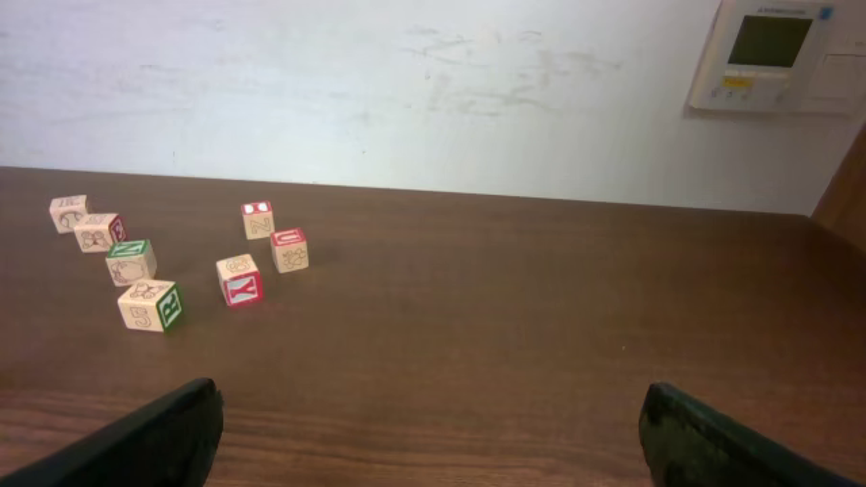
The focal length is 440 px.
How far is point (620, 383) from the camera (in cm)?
33.0
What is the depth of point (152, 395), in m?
0.29
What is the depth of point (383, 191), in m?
0.62
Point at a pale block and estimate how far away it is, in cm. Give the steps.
Location: (149, 303)
Edge pixels: (150, 280), (150, 330)
Size in the image = 330 - 280 = 50 px
Physical size ~ 3.9 cm
Distance from the camera = focal length * physical size / size in the image = 440 * 3.9 / 50 = 34.3 cm
